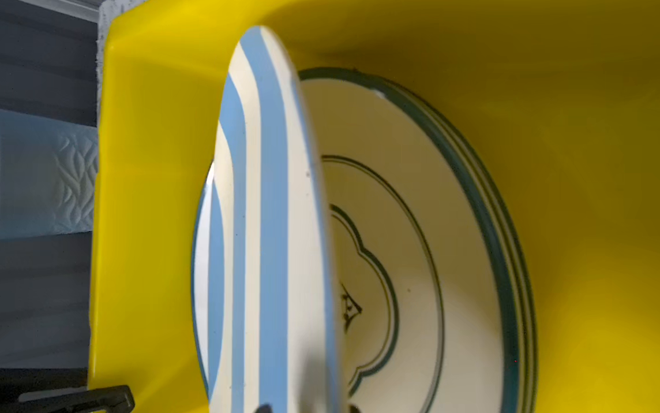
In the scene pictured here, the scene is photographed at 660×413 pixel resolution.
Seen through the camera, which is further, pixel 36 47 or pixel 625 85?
pixel 36 47

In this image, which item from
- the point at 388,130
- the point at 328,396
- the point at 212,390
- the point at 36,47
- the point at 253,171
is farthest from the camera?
the point at 36,47

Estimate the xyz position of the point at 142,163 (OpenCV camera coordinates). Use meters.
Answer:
(-0.112, -0.024, 0.224)

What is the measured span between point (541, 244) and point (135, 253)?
212 mm

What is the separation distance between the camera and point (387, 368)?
0.539ft

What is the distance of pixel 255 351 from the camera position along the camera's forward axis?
0.119 meters

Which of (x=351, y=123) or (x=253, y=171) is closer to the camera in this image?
(x=253, y=171)

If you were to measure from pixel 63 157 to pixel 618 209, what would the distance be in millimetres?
296

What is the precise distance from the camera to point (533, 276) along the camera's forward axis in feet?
0.471

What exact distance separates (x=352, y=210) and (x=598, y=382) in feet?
0.336

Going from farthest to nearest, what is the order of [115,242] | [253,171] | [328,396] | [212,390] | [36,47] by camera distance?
1. [36,47]
2. [115,242]
3. [212,390]
4. [253,171]
5. [328,396]

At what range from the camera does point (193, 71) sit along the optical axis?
0.759 ft

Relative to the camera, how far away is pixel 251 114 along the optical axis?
0.405 feet

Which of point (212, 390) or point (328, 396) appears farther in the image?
point (212, 390)

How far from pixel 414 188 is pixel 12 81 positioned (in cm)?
64.4

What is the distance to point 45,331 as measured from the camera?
56.6 centimetres

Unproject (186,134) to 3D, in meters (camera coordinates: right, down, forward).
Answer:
(-0.091, -0.042, 0.239)

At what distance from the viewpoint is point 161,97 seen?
0.225m

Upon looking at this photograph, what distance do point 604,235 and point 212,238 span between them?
148mm

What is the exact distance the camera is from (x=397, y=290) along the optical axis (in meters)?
0.160

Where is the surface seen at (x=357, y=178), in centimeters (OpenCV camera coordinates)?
(1.1, -1.1, 16.7)

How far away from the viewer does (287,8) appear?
0.130m

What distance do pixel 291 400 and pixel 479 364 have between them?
6.8 cm
